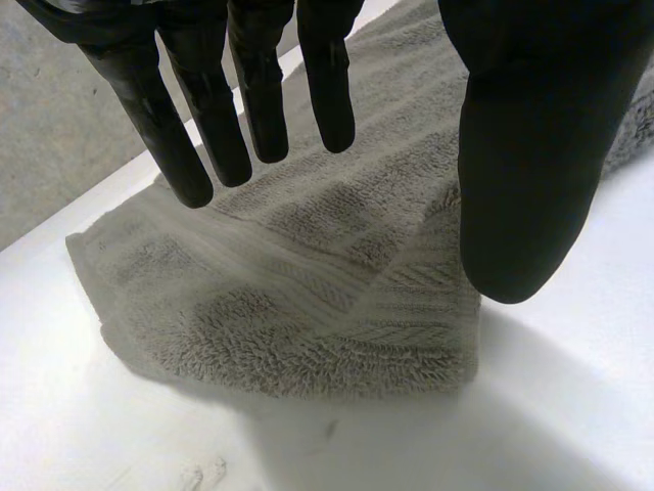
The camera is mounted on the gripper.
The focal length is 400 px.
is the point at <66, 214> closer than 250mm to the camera no
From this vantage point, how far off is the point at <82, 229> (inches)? Estimated at 18.8in.
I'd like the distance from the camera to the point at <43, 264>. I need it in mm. About 445mm.
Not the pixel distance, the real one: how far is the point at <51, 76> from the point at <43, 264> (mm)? Somewhere around 261mm.
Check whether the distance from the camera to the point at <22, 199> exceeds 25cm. yes
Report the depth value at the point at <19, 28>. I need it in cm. Somewhere near 49.4cm.
